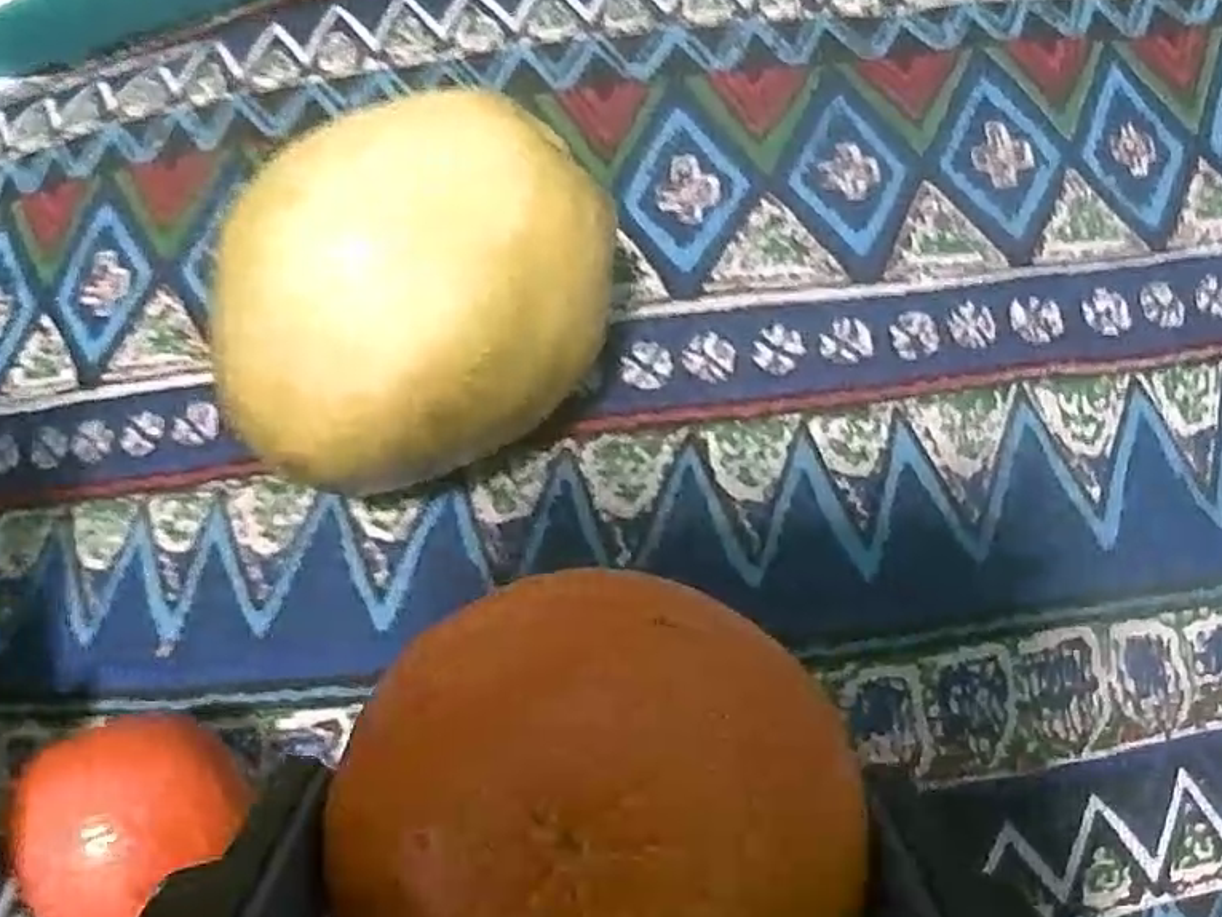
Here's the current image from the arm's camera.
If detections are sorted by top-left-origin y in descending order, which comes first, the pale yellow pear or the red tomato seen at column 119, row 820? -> The red tomato
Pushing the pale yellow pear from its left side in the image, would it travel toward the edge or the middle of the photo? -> The middle
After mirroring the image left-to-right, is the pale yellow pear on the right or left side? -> Right
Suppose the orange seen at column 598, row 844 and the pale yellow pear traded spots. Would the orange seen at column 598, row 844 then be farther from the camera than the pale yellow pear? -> Yes
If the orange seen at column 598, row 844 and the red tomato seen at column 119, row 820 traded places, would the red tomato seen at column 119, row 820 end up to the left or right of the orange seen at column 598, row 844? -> Right
